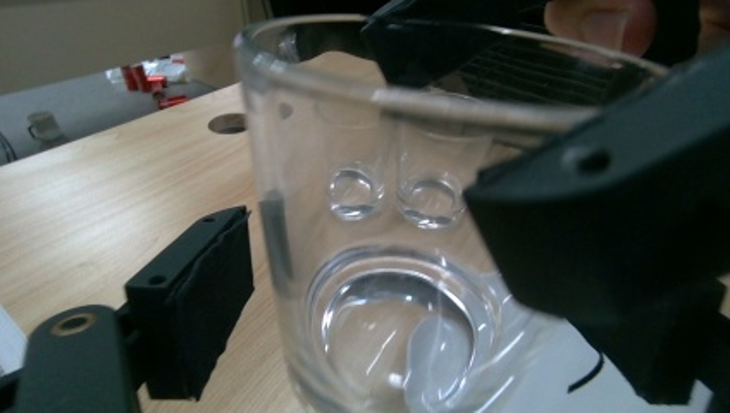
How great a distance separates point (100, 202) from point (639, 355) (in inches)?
13.62

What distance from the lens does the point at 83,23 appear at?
1.25 m

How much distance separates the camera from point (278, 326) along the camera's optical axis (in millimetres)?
210

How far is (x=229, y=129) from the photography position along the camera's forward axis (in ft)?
1.29

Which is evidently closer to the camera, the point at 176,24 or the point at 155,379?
the point at 155,379

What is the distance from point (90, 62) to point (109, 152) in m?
1.29

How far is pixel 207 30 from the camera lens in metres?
1.62

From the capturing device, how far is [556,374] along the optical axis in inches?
7.72

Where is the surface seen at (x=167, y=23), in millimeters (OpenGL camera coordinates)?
(-778, 726, -1469)

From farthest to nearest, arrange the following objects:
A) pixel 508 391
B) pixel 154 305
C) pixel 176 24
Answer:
pixel 176 24, pixel 508 391, pixel 154 305

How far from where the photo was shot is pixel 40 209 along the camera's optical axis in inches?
11.20

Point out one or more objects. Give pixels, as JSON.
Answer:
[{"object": "clear drinking glass", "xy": [379, 258]}]

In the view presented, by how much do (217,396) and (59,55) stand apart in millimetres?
1528

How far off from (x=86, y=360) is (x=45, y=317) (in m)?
0.21

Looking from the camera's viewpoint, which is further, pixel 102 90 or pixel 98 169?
pixel 102 90

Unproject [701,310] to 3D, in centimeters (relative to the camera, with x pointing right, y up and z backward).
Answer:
(6.5, -2.0, -7.2)

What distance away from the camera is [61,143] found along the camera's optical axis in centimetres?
156.4

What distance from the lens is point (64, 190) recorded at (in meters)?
0.30
